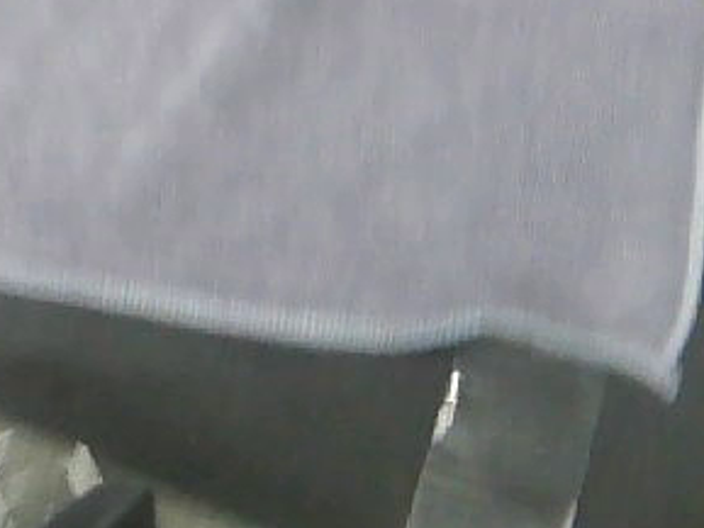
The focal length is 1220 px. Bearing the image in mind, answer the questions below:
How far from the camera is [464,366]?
0.34 m

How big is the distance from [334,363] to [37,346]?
0.09 meters

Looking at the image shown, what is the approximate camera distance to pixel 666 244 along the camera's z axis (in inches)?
13.46

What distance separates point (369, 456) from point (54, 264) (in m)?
0.11

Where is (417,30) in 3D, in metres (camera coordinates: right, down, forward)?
(0.020, -0.072, 0.375)

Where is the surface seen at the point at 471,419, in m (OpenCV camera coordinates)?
(0.033, 0.043, 0.336)

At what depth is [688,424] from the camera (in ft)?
1.07

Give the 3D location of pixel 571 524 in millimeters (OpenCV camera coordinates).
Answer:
(59, 70, 323)

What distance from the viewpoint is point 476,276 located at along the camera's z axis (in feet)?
1.15

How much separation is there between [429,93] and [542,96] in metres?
0.03

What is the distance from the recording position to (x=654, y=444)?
326 mm

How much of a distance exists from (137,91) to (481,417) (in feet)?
0.48

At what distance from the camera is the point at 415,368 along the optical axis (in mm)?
346

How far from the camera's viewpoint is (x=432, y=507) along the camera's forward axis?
1.087 ft

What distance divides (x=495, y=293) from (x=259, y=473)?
8.3 centimetres

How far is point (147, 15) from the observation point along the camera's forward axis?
1.274ft

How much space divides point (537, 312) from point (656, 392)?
0.04 meters

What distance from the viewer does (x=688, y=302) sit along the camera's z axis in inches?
13.23
